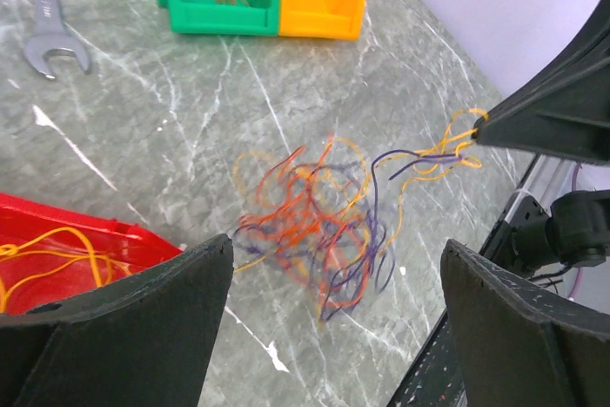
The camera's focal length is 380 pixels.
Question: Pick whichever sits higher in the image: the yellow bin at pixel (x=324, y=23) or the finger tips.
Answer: The yellow bin at pixel (x=324, y=23)

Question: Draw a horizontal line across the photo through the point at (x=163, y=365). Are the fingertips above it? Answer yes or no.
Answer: Yes

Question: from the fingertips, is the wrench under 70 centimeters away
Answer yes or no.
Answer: Yes

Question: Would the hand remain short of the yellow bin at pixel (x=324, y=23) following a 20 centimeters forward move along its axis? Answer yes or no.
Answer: Yes

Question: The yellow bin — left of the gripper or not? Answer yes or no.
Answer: Yes

